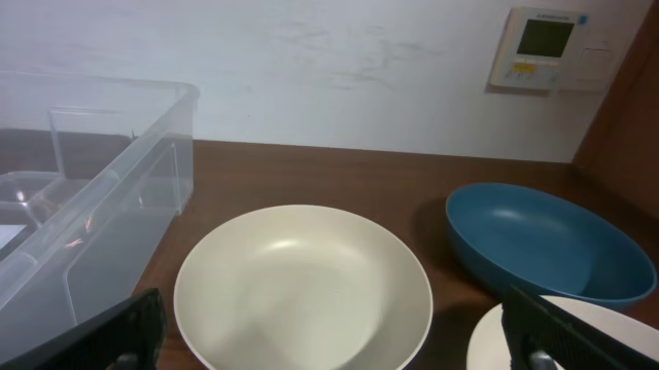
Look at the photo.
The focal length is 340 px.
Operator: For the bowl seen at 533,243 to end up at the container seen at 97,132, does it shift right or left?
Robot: Left.
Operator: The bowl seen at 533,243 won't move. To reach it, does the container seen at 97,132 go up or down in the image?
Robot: Down.
